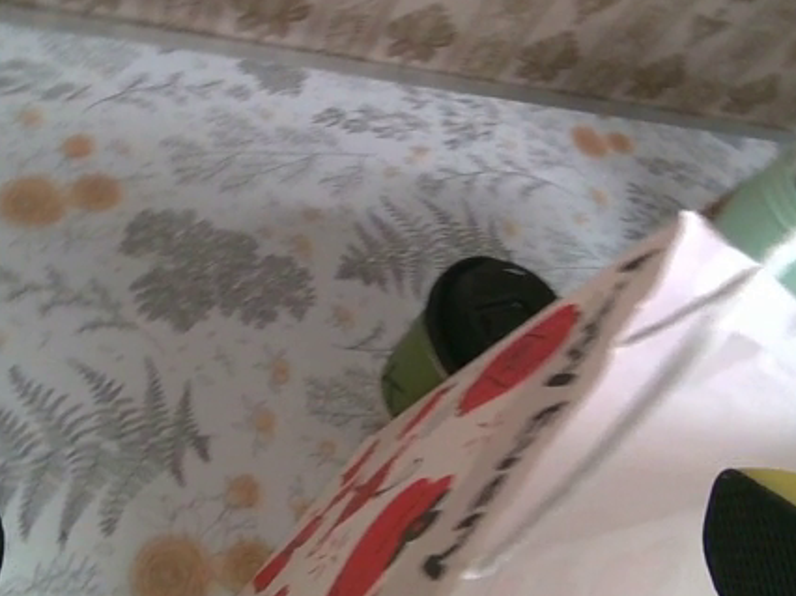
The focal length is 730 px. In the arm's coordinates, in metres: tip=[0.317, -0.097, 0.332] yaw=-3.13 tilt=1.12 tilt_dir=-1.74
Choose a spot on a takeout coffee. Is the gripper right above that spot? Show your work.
Takeout coffee: pixel (471, 324)
Where the gripper would land: below the image
Gap right in the image: about 0.141 m
Gap up in the image: about 0.159 m
Image right, in the arm's axes = (cos(yaw), sin(yaw)) = (cos(-3.13), sin(-3.13)) = (-1.000, -0.012)
Image up, in the arm's axes = (-sin(yaw), cos(yaw)) = (0.012, -1.000)
Move = gap right * image right + gap up * image up = 0.141 * (-1.000, -0.012) + 0.159 * (0.012, -1.000) = (-0.139, -0.161) m
Target = tip + move = (0.317, -0.097) + (-0.139, -0.161) = (0.178, -0.258) m
Distance to move = sqrt((-0.139)^2 + (-0.161)^2) = 0.213 m
Lined up (within 0.02 m)? 0.213 >= 0.02, so no
